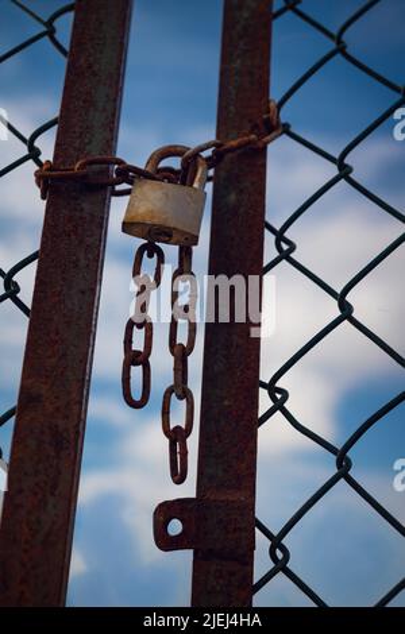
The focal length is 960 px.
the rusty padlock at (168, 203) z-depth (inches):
21.0
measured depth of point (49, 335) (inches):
20.7
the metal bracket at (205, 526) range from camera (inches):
20.4
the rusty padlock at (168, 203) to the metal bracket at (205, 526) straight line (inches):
7.0
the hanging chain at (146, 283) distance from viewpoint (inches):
20.5
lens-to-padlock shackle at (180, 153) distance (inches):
22.1
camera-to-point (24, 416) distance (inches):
20.2
